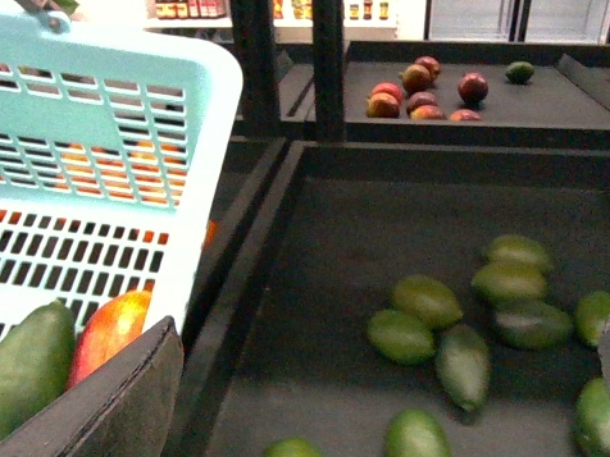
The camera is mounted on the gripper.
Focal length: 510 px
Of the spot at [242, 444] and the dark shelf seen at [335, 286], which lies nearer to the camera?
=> spot at [242, 444]
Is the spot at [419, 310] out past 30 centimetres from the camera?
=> yes
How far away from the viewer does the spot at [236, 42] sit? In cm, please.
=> 86.2
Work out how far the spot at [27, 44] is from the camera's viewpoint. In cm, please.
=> 33.7
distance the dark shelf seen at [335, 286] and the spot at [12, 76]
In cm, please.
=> 44.7
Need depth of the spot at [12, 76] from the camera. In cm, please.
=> 35.9
